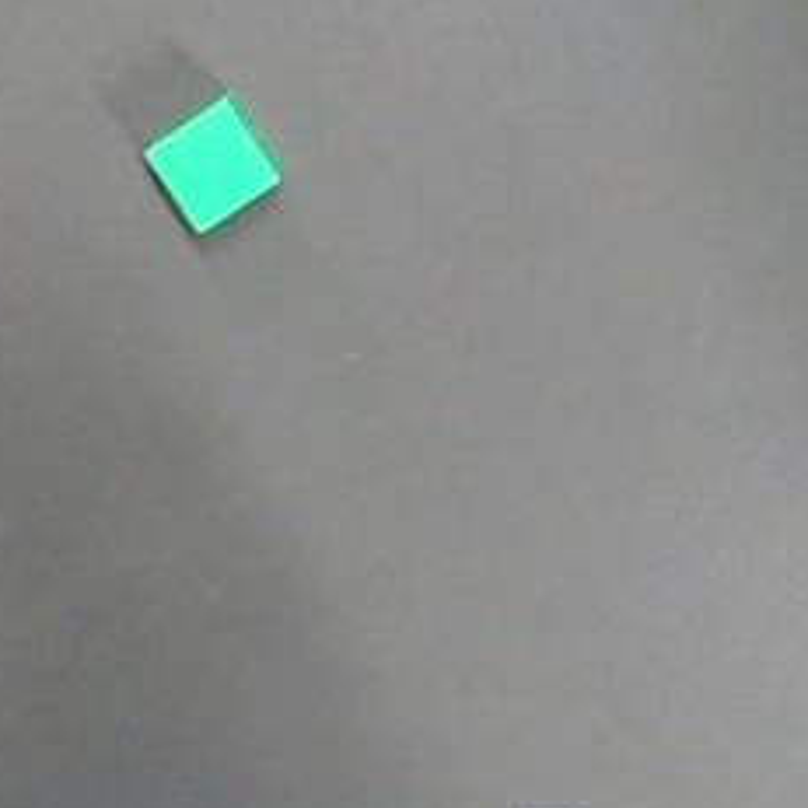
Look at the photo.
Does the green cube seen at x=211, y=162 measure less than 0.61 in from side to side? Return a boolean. false
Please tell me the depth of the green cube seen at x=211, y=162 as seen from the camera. 18.9 in
